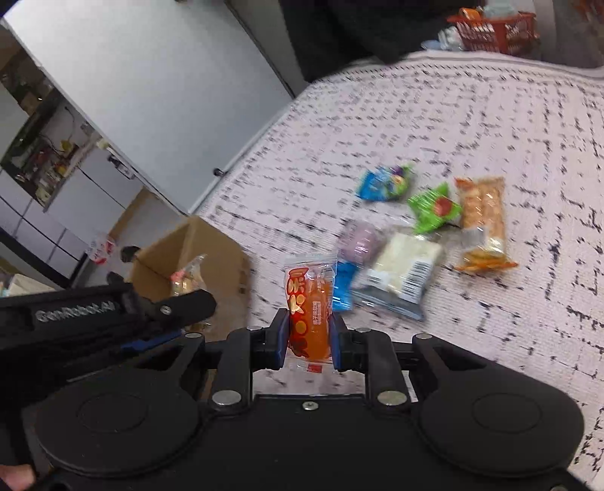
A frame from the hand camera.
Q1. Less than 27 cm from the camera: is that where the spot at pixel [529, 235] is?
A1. Yep.

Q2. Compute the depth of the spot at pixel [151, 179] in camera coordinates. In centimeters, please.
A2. 118.7 cm.

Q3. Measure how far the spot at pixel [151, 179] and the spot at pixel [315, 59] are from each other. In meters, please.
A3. 1.041 m.

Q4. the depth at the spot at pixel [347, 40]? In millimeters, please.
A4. 448 mm.

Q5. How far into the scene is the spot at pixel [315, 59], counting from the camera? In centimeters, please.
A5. 50.5 cm.

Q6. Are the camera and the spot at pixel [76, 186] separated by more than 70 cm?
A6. Yep.

